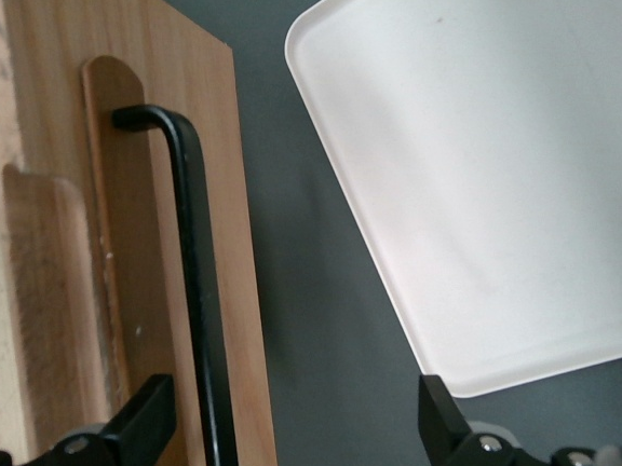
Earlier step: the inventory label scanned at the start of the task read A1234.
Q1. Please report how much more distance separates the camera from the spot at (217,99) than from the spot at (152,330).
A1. My estimate is 75 millimeters.

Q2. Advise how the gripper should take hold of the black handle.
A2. Close the fingers around the long straight section of the bar, keeping clear of the wood behind it.

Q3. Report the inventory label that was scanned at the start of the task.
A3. The inventory label scanned at the start was A1234.

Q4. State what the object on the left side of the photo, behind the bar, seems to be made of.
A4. It seems to be made of light brown wood with visible grain.

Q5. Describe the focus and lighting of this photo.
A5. Slightly soft focus, dim, uneven lighting

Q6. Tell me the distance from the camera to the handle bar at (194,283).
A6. It's 148 millimeters away.

